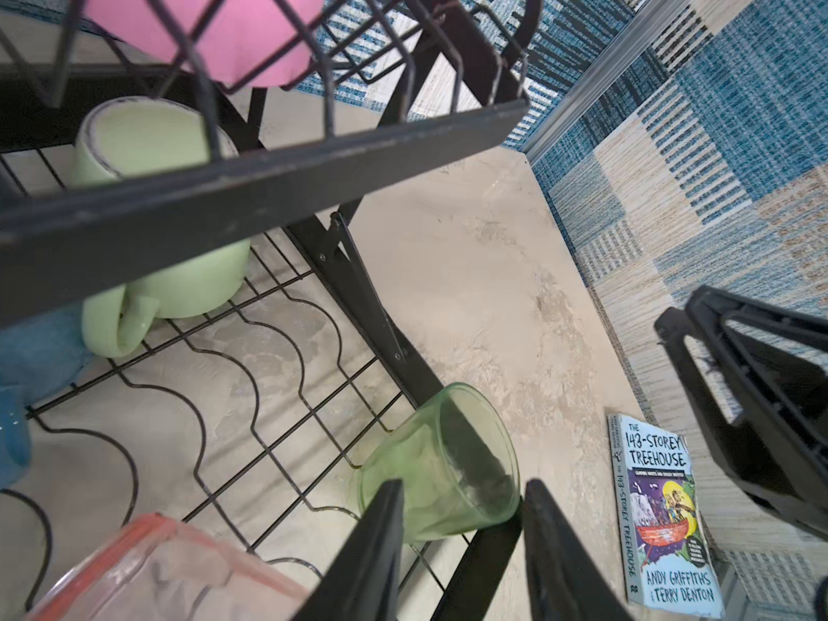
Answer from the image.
How far away does the pale-green mug sit from the point where this was shot? Use mm. Format: JSON
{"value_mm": 159}

Left or right: where is the pale-green mug relative to the jaws? Format: JSON
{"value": "left"}

